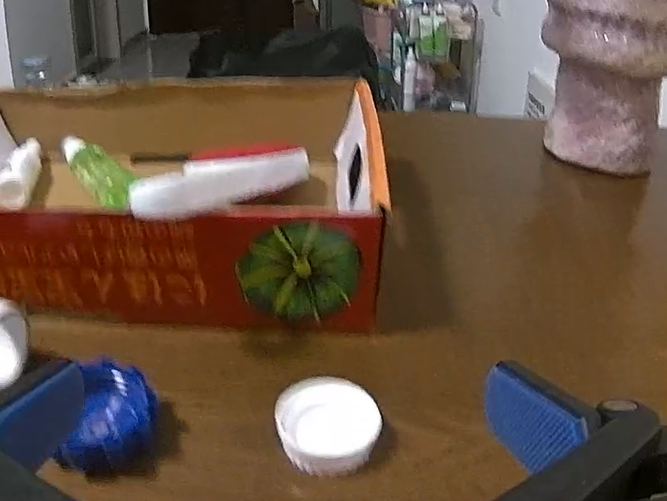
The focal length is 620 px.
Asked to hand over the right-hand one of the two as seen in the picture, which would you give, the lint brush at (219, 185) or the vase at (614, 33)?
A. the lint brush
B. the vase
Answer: B.
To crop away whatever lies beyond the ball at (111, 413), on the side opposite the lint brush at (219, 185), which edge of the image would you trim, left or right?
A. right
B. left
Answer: B.
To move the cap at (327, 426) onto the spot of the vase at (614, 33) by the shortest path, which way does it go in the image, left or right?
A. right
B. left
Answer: A.
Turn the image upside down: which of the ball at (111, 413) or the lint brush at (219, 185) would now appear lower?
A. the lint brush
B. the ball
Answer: A.
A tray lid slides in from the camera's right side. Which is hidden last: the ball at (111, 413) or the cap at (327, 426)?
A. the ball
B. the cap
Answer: A.
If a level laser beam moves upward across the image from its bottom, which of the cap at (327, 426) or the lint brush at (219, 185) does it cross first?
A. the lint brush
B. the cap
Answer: B.
